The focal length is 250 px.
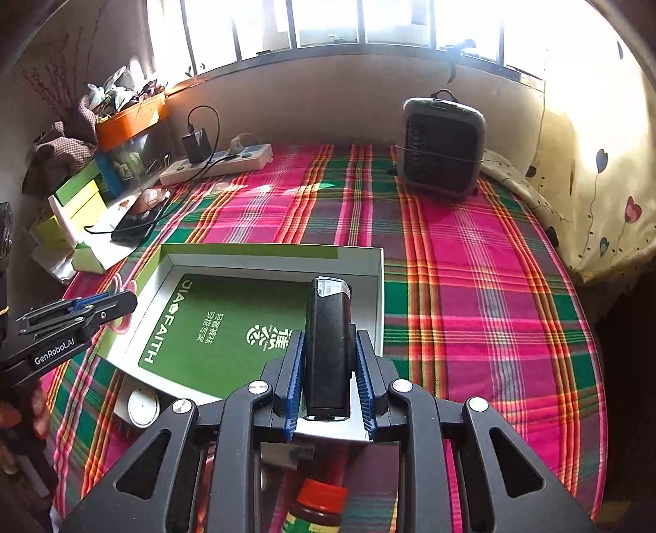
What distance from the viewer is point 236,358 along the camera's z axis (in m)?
0.186

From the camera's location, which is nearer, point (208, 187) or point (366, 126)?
point (208, 187)

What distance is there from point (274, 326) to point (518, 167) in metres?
0.566

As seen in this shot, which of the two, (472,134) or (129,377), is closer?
(129,377)

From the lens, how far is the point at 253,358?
186 mm

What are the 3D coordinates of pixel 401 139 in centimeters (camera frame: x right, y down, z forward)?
(9.9, -18.0, 29.0)

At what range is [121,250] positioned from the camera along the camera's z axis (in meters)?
0.290

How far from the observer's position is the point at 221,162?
418 mm

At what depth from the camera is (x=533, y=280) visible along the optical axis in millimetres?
208

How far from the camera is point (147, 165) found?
0.503 meters

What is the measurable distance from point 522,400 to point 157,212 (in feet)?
1.750

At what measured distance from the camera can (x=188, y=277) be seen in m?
0.251

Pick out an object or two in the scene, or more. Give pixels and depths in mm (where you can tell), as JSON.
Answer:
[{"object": "round white disc", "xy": [142, 406], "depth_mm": 129}, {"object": "black lighter", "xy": [328, 349], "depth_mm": 106}, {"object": "red-capped bottle", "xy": [318, 509]}, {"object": "small dark heater", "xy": [441, 148], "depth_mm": 267}]

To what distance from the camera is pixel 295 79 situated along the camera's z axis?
40.6 centimetres

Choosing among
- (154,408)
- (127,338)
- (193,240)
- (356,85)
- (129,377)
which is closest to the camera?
(154,408)

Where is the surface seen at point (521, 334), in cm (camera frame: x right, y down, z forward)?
(17.6, 5.3, 17.3)

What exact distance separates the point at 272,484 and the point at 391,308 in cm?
16.8

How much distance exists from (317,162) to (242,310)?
30.8 cm
